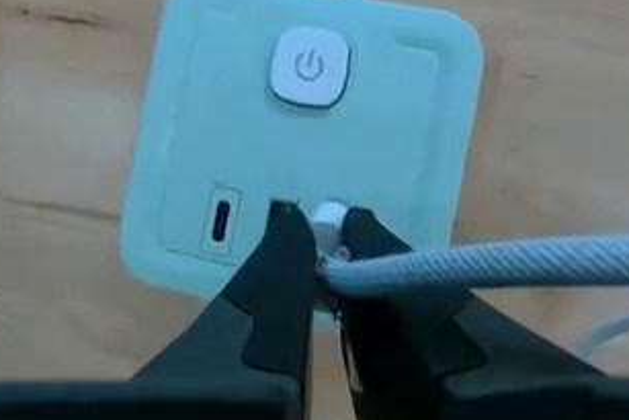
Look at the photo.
The true width of the power button is 15 mm.
The estimated distance from the power button at (310,72) to the small port at (220,220) is 35 mm.
